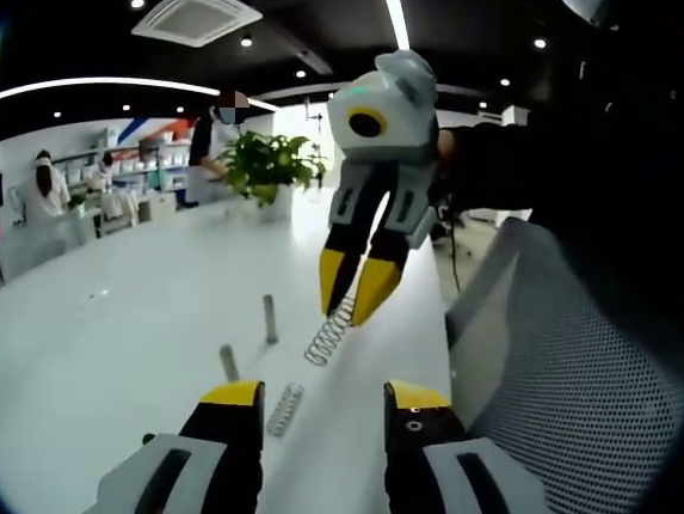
Prompt: Say the depth of the spot at <358, 259>.
Response: 19.3 cm.

Prompt: Determine whether the spot at <495, 99> or the spot at <414, 111> is closer to the camera.
Response: The spot at <414, 111>.

Prompt: I need to know if the spot at <509, 280> is closer than 10 cm to the camera.
Response: No.

Prompt: Find the distance between the spot at <260, 65> and the camera.
Response: 308.5 cm.

Prompt: Which is nearest the camera out of the spot at <216, 230> and the spot at <417, 414>?
Response: The spot at <417, 414>.

Prompt: How far is the spot at <216, 230> away from the spot at <260, 65>?
Response: 391.4 cm.

